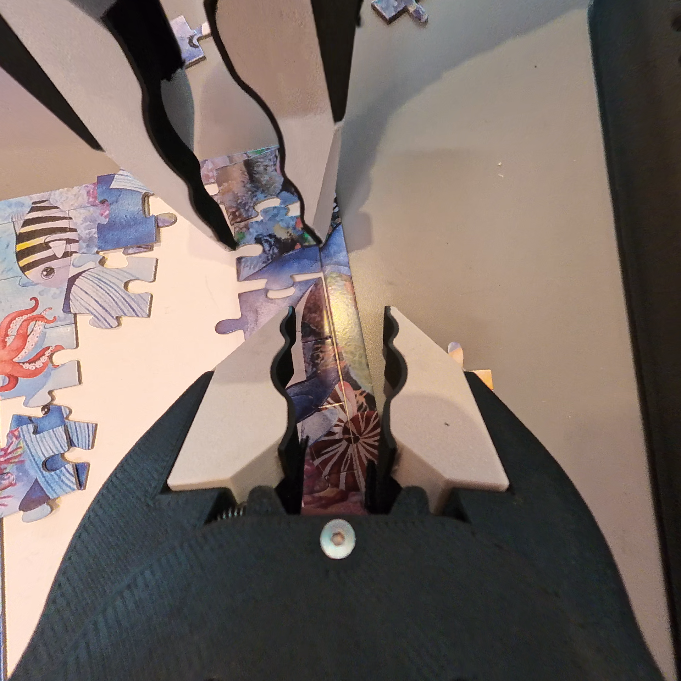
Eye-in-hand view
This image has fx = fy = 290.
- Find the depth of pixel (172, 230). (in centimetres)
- The distance between the lens and pixel (172, 230) is 16.4 cm.
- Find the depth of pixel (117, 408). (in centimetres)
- The distance between the lens and pixel (117, 408) is 15.3 cm.
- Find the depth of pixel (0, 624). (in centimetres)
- The distance between the lens and pixel (0, 624) is 14.3 cm.
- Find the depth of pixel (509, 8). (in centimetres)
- The distance between the lens and pixel (509, 8) is 17.2 cm.
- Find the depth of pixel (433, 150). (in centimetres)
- The distance between the lens and pixel (433, 150) is 16.4 cm.
